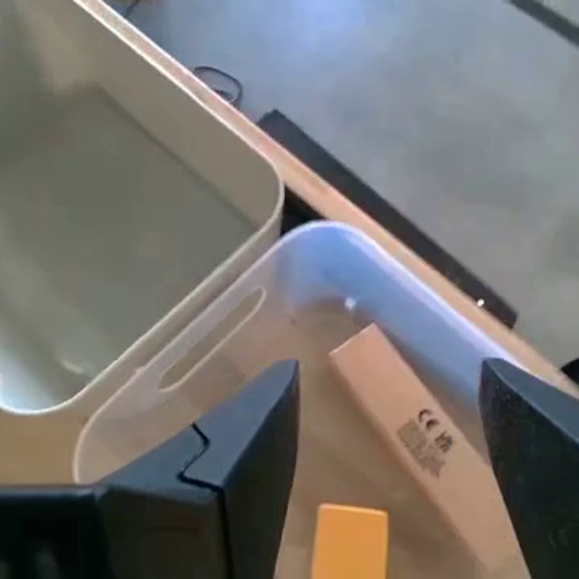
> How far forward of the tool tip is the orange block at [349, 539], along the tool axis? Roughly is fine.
Approx. 7 cm
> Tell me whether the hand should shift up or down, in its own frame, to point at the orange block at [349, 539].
Down
